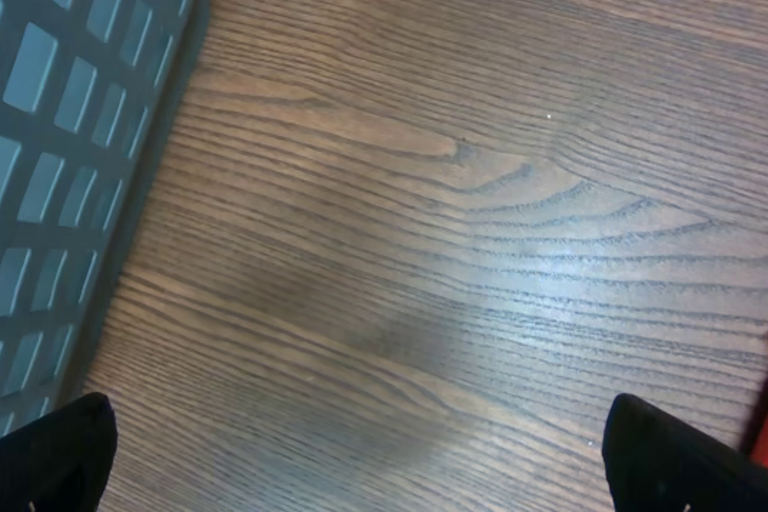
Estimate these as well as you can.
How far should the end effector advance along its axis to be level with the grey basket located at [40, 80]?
3.6 inches
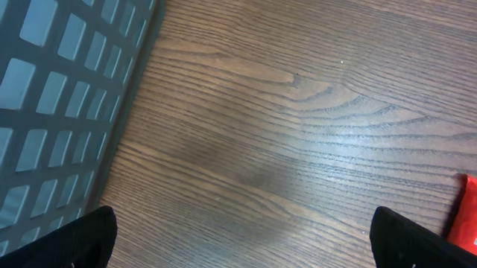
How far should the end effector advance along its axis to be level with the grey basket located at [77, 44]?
3.6 inches
